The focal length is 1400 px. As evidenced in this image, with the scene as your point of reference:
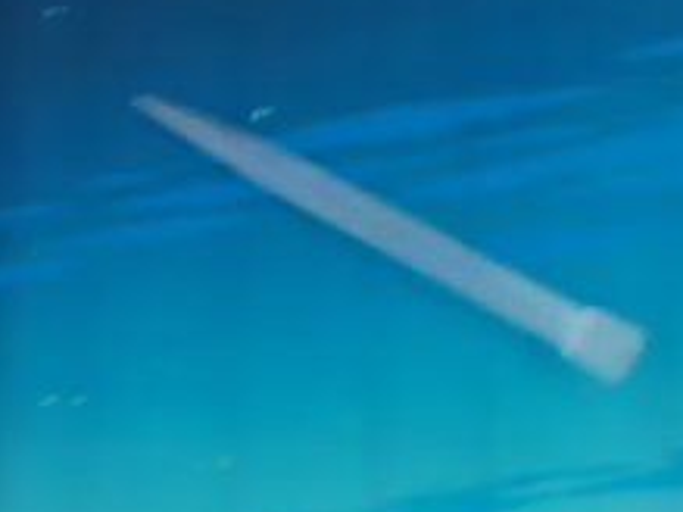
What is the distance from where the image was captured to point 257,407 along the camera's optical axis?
381 millimetres

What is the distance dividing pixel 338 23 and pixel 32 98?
8.6 cm

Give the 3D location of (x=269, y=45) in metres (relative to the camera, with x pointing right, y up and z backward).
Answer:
(-0.020, 0.058, -0.385)

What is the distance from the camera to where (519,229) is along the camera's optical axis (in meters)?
0.387

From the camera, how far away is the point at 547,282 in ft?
1.270

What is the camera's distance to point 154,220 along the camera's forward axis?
381mm

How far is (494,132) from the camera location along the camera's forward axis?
0.388 meters

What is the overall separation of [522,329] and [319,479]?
0.068 m

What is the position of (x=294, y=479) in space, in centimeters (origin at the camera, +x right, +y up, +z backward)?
(-1.3, -6.0, -38.0)

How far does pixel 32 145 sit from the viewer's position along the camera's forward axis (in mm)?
380

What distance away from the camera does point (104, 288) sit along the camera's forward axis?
37.9cm

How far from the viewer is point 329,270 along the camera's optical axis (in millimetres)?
384

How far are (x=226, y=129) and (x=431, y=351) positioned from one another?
82mm

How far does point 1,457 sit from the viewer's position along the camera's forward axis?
1.232ft

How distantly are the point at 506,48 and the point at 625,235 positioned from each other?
0.061 m

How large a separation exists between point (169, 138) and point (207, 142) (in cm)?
1.0

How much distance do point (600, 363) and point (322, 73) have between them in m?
0.109

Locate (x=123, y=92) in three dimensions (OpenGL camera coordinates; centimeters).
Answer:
(-6.0, 4.5, -38.2)
